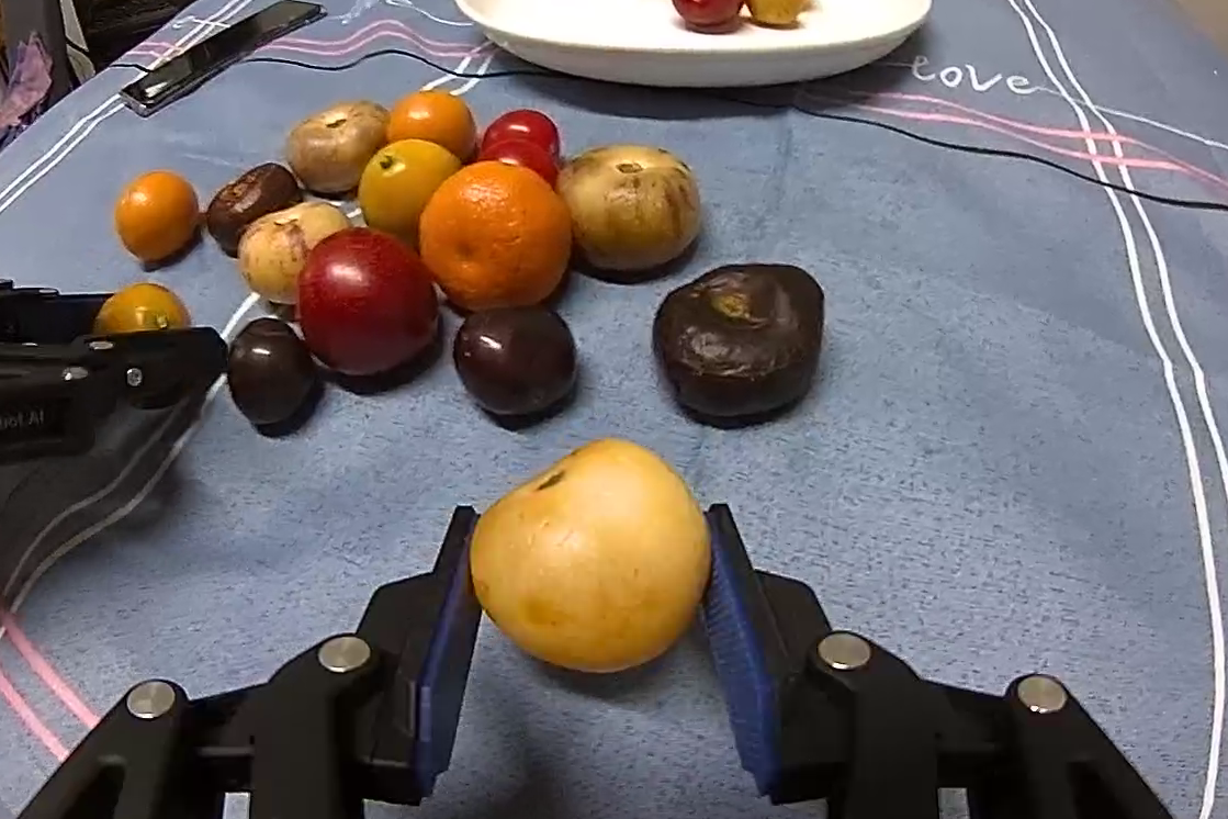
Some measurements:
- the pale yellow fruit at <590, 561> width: 0.037 meters
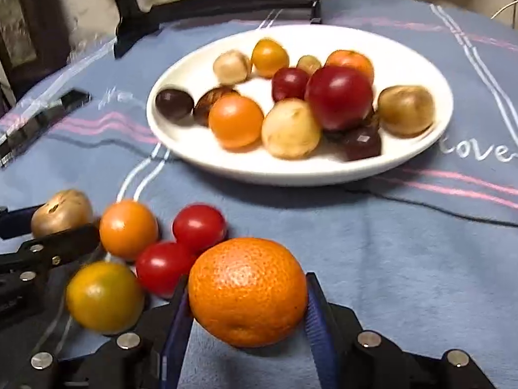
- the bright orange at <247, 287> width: 0.040 meters
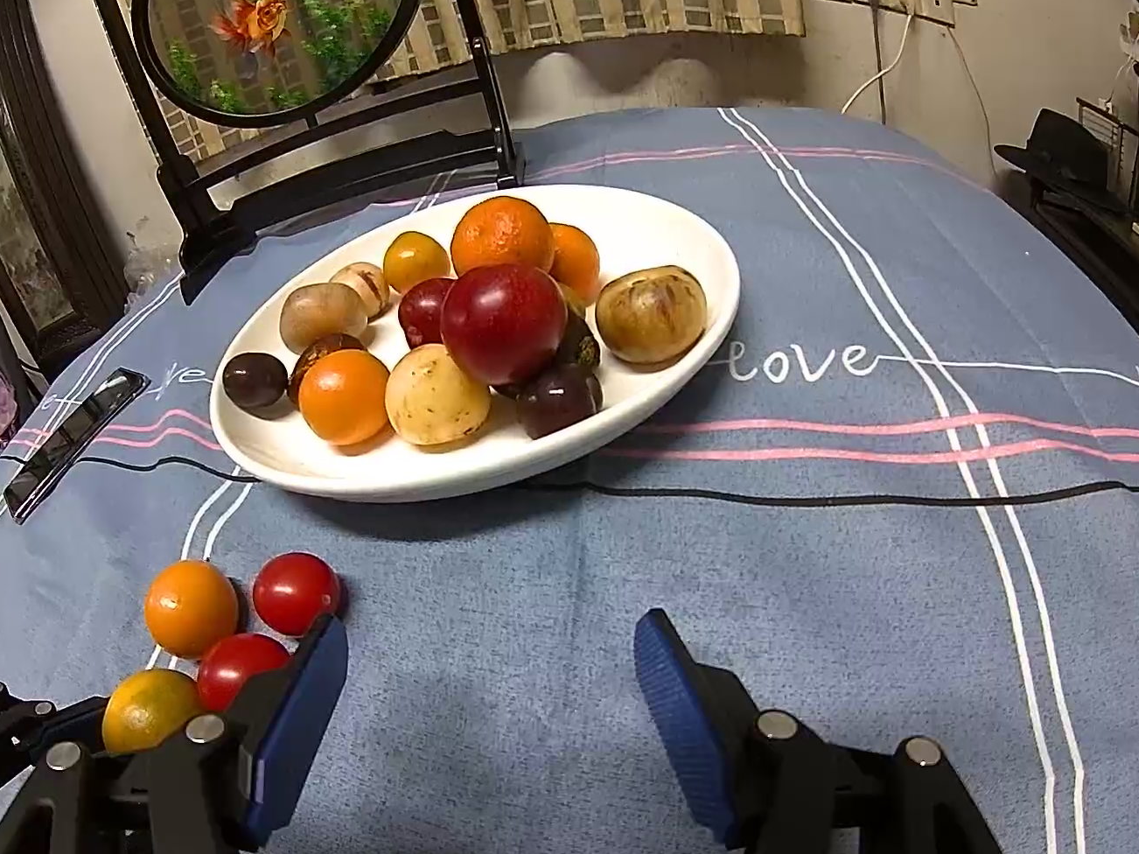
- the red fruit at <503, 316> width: 0.040 meters
